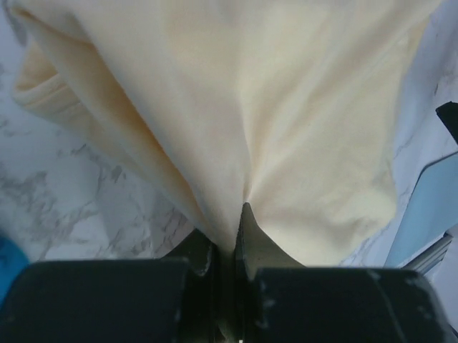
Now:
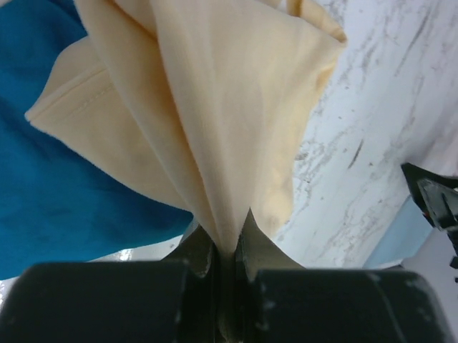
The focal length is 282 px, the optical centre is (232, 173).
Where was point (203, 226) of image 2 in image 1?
on the gripper
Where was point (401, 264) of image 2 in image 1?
[447, 232]
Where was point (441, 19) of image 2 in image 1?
out of view
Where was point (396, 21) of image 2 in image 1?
out of view
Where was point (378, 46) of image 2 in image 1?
out of view
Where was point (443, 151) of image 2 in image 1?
out of view
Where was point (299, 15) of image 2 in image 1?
out of view
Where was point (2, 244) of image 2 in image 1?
out of view
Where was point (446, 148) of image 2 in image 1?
out of view
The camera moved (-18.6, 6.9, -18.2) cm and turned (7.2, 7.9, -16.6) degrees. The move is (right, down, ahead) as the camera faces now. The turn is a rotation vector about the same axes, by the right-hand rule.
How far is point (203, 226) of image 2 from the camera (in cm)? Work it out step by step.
Same point in image 1: it moves with the camera, so can't triangulate
Depth by eye ~ 10.5 cm
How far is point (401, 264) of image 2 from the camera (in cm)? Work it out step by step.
Same point in image 1: (447, 232)
Lens distortion: small
Without the rotation = (447, 232) rotated by (-7.2, -7.9, 16.6) degrees = (371, 315)
Parallax in y = 315 - 264 = 51 px
Pixels from centre = 315 - 173 = 142 px
Depth = (focal length * move down - pixels from centre * move ahead) / parallax = (282 * 6.9 - 142 * (-18.2)) / 51 = (1945.8 - (-2584.4)) / 51 = 4530.2 / 51 = 88.8 cm
